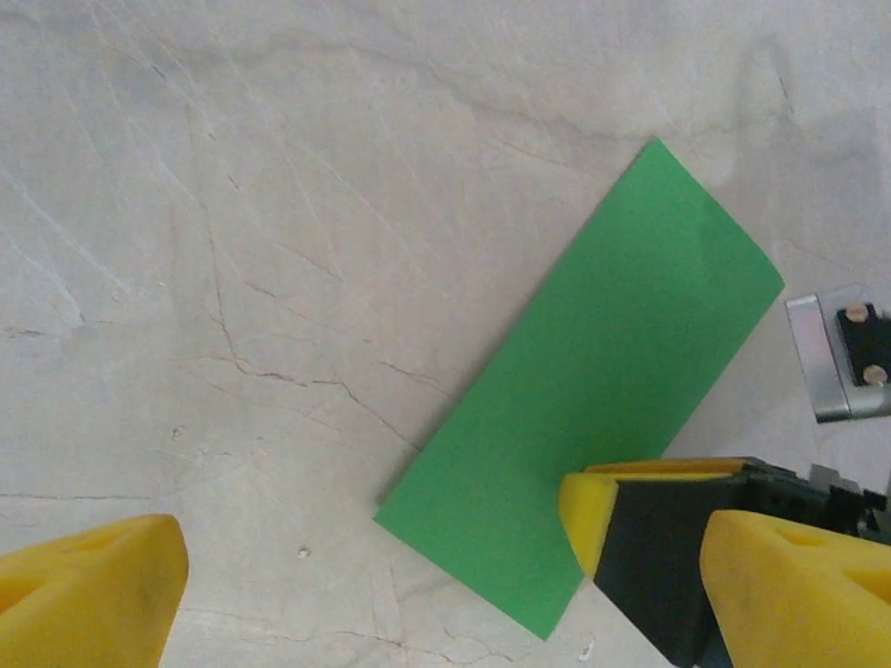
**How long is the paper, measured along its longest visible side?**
about 20 centimetres

